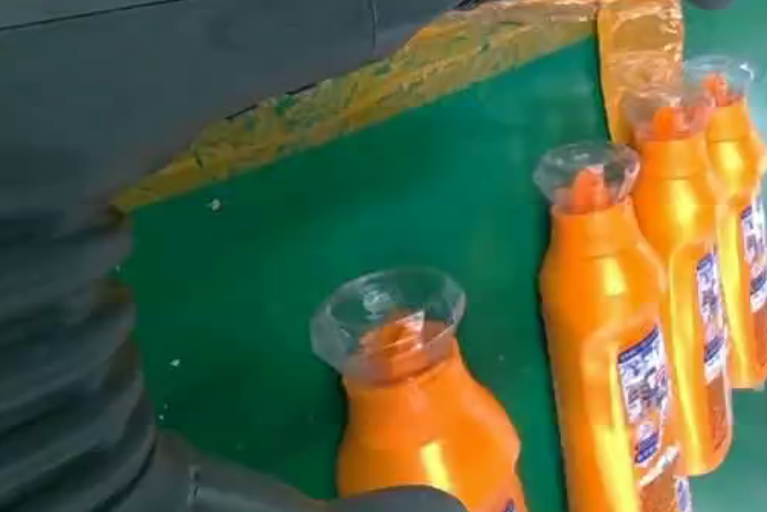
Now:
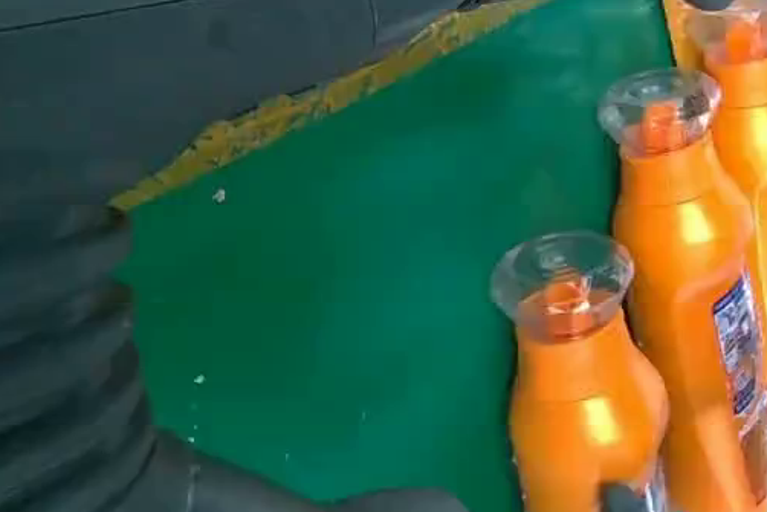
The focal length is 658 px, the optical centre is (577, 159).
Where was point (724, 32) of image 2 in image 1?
[653, 114]
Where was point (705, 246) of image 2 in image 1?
[617, 299]
